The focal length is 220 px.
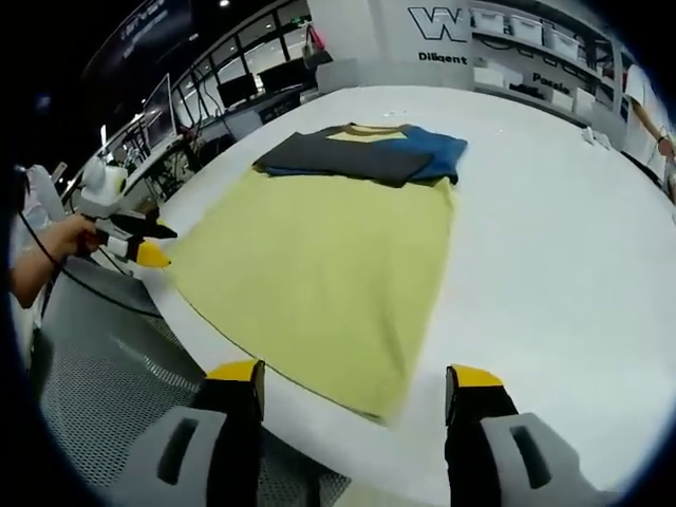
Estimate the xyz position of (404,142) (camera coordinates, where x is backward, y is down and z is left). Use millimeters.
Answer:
(-311, -195, -87)

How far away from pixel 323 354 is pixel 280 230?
14.4cm

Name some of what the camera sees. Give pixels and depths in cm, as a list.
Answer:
- shirt (318,255): 19.8 cm

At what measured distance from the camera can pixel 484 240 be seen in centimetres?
17.5

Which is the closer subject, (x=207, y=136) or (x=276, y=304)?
(x=276, y=304)

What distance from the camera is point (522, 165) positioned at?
242 millimetres

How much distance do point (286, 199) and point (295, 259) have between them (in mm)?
108

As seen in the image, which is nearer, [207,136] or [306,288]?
[306,288]

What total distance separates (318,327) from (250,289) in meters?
0.079

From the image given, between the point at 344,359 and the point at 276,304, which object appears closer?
the point at 344,359

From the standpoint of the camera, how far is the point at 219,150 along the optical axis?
1.919 m

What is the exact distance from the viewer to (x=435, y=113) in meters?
0.418

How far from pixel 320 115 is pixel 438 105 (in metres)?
0.344

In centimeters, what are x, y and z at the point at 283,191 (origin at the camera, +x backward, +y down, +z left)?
(-28.2, -9.8, 8.9)

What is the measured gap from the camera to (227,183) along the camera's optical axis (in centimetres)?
36.5

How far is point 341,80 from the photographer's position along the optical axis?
1736mm

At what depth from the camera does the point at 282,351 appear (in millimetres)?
149

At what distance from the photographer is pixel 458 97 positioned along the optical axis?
54.6cm
